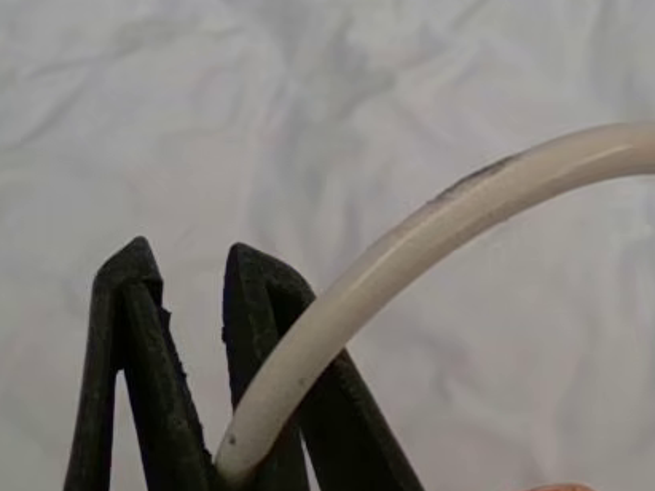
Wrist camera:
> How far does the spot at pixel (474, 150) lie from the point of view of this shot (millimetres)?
577 mm.
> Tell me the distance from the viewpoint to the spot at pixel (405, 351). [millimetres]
521 mm.
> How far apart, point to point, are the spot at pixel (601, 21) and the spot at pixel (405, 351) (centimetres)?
23.0 cm.
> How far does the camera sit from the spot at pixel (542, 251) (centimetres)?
55.0 cm.
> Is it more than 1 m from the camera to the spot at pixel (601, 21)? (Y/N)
N.
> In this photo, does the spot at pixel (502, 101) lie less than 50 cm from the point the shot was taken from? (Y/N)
N.
